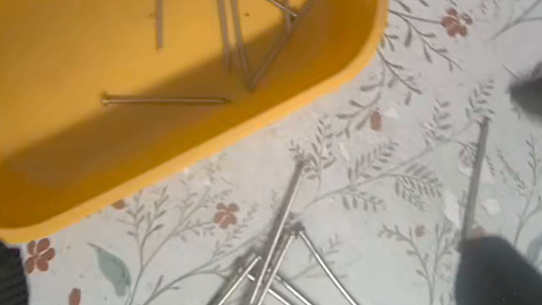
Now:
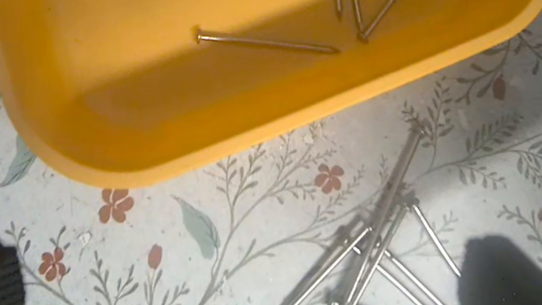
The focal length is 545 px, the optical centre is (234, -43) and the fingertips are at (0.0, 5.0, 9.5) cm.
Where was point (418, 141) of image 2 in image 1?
[304, 174]
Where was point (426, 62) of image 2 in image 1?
[293, 100]
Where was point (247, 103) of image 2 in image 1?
[146, 153]
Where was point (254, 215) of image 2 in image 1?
[161, 254]
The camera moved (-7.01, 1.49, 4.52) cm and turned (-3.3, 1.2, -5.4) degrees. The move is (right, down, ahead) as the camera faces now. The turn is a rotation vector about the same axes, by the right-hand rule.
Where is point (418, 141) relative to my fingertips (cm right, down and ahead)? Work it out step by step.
Match in image 1: (304, 174)
Lens distortion: small
Corrected for the turn = (304, 174) rotated by (3.3, -1.2, 5.4) degrees = (272, 143)
Parallax in x = 272 - 418 = -146 px
Pixels from centre = 272 - 234 = 38 px
Depth = (focal length * move right - pixels from centre * move ahead) / parallax = (545 * (-7.01) - 38 * 4.52) / (-146) = (-3820.45 - 171.76) / (-146) = -3992.21 / (-146) = 27.3 cm
Right of the camera ~ 9.2 cm
Down from the camera ~ 8.7 cm
From the fingertips = (right, down, depth) - fingertips = (9.2, 8.7, 27.3) - (0.0, 5.0, 9.5) = (9.2, 3.7, 17.8) cm
If I closed now, would that point be between the fingertips? no
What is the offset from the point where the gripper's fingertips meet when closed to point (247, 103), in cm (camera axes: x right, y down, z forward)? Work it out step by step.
Match in image 1: (146, 153)
Lens distortion: small
Corrected for the turn = (146, 153) rotated by (3.3, -1.2, 5.4) degrees = (120, 109)
Parallax in x = 120 - 247 = -127 px
Pixels from centre = 120 - 234 = -114 px
Depth = (focal length * move right - pixels from centre * move ahead) / parallax = (545 * (-7.01) - (-114) * 4.52) / (-127) = (-3820.45 - (-515.28)) / (-127) = -3305.17 / (-127) = 26.0 cm
Right of the camera ~ 0.7 cm
Down from the camera ~ 6.6 cm
From the fingertips = (right, down, depth) - fingertips = (0.7, 6.6, 26.0) - (0.0, 5.0, 9.5) = (0.7, 1.6, 16.5) cm
If I closed now, would that point be between the fingertips? no
